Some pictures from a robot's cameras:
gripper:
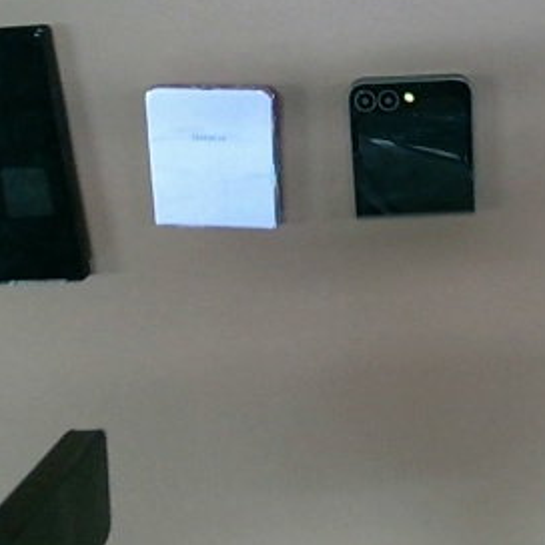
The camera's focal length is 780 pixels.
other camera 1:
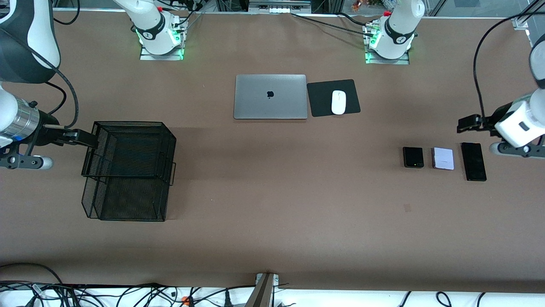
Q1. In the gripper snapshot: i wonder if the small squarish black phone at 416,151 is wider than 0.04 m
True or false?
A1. true

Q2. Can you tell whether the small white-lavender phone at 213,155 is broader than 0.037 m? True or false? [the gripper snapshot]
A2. true

